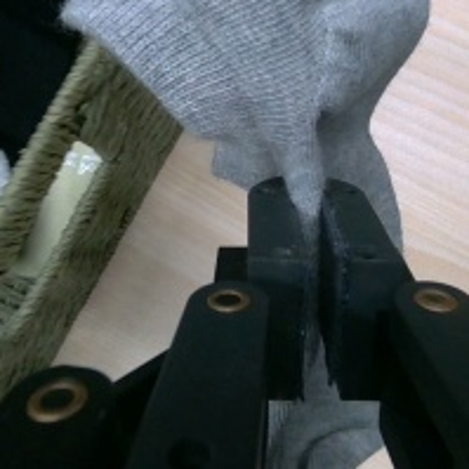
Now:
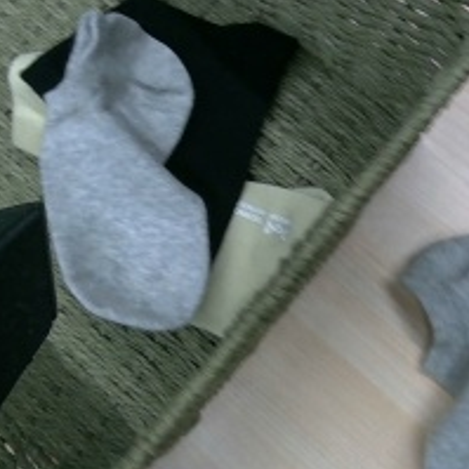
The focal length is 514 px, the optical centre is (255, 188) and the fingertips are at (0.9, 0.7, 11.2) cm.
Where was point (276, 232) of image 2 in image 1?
[89, 170]
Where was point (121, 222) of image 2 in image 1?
out of view
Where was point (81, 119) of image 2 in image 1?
out of view
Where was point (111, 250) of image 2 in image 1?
out of view
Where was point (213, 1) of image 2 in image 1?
out of view
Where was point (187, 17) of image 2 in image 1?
out of view
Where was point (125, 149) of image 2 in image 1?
out of view
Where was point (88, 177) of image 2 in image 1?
out of view
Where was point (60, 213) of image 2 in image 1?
out of view
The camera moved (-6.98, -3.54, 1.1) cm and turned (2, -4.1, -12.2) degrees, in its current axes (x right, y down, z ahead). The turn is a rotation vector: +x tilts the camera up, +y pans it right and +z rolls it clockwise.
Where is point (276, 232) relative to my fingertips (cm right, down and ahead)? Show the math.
Match in image 1: (89, 170)
Lens distortion: small
Without the rotation = (89, 170) rotated by (-2, 4.1, 12.2) degrees = (134, 158)
Disparity in x = 134 - 276 = -142 px
Pixels from centre = 134 - 255 = -121 px
Depth = (focal length * move right - pixels from centre * move ahead) / disparity = (514 * (-6.98) - (-121) * 1.1) / (-142) = (-3587.72 - (-133.1)) / (-142) = -3454.62 / (-142) = 24.3 cm
Right of the camera = (x - centre x) * depth / focal length = (276 - 255) * 24.3 / 514 = 1.0 cm
Down from the camera = (y - centre y) * depth / focal length = (232 - 188) * 24.3 / 514 = 2.1 cm
From the fingertips = (right, down, depth) - fingertips = (1.0, 2.1, 24.3) - (0.9, 0.7, 11.2) = (0.1, 1.4, 13.1) cm
If I closed now, would that point be between the fingertips? no
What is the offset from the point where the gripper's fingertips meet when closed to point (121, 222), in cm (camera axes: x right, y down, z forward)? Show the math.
Match in image 1: out of view, so can't triangulate
Estimated depth: about 23.5 cm
Right of the camera = (x - centre x) * depth / focal length = (121 - 255) * 23.5 / 514 = -6.1 cm
Down from the camera = (y - centre y) * depth / focal length = (222 - 188) * 23.5 / 514 = 1.6 cm
From the fingertips = (right, down, depth) - fingertips = (-6.1, 1.6, 23.5) - (0.9, 0.7, 11.2) = (-7.0, 0.9, 12.3) cm
If I closed now, would that point be between the fingertips? no
